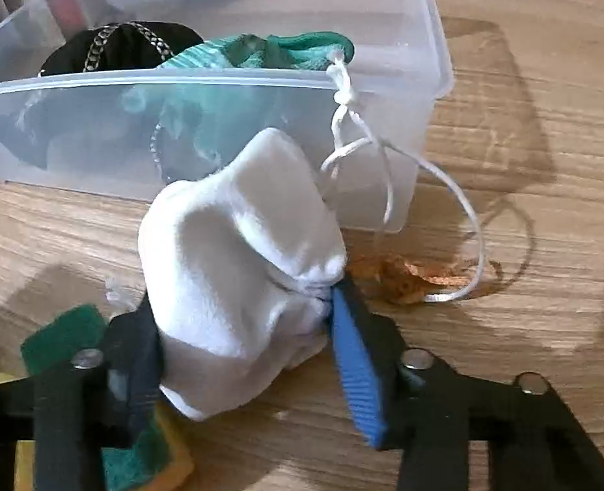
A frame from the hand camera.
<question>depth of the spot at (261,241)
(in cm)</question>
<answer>The depth is 9.2 centimetres.</answer>
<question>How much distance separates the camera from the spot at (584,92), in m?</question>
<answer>Estimated at 0.200 metres.</answer>
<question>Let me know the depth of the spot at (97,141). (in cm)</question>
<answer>Looks like 14.4 centimetres.</answer>
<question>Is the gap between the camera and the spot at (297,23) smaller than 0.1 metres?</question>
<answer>Nope.</answer>
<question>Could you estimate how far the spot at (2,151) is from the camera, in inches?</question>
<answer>Somewhere near 6.5 inches.</answer>
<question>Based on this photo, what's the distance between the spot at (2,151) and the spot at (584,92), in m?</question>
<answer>roughly 0.351 metres</answer>
